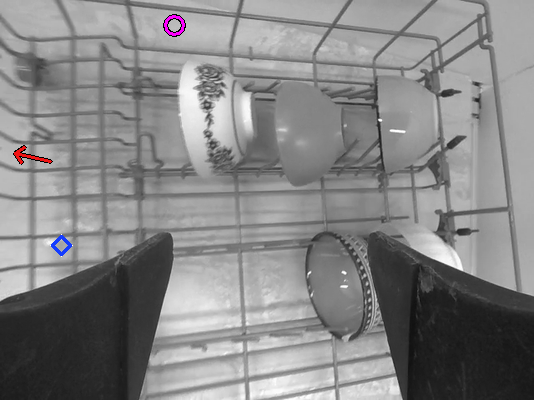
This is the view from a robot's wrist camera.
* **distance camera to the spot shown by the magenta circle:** 41.8 centimetres
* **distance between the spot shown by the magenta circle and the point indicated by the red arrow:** 24.4 centimetres
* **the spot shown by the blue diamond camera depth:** 36.0 centimetres
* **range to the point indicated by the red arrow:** 36.0 centimetres
